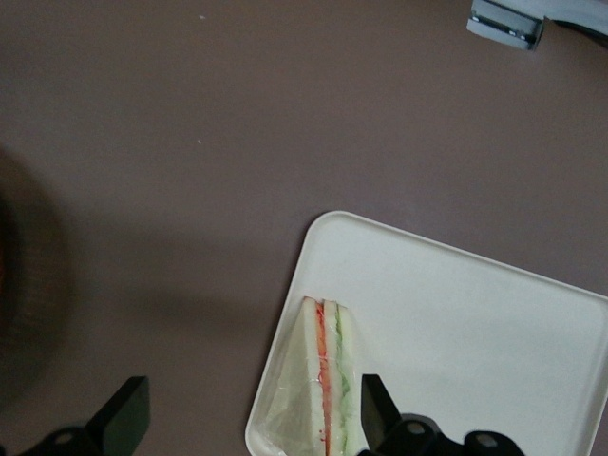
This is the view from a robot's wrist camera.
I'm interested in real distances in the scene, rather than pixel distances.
1. I'm wondering how far pixel column 229, row 307 is from pixel column 89, row 231.
15.1cm
2. How far is pixel column 203, row 234 from where the picture was taken?
36.3cm
3. how far between the tray at column 476, row 322 and pixel column 368, row 276
13.2cm
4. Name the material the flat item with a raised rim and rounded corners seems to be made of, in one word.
Plastic
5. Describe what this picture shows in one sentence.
A wrapped sandwich lies on a white tray on a brownish-grey surface, with dark gripper fingers at the bottom edge, a blurry round brown object at the left and part of a metallic object at the top right.
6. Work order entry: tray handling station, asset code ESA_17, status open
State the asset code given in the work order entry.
ESA_17
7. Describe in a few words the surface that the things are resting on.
A plain brownish-grey surface
8. Any idea how far pixel column 259, row 249 is from pixel column 242, row 101?
14.8cm
